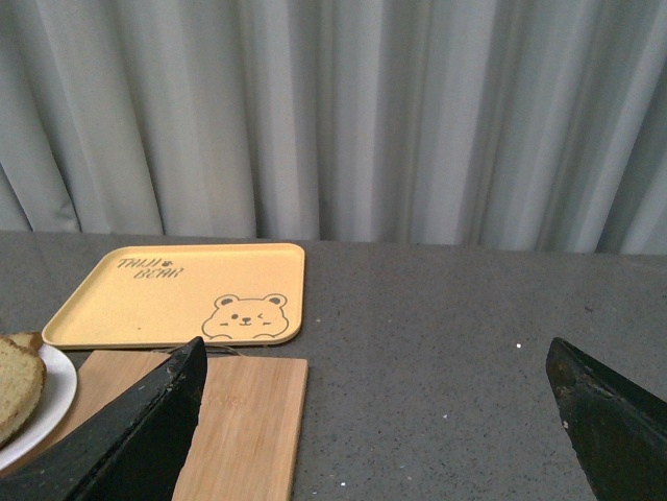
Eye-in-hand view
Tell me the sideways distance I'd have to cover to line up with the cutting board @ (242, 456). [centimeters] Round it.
9 centimeters left.
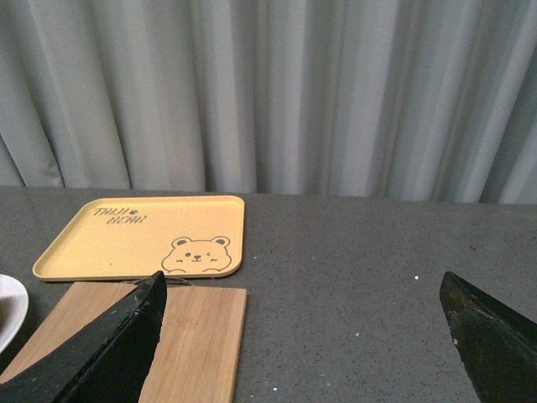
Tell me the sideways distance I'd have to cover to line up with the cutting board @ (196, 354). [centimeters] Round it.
9 centimeters left.
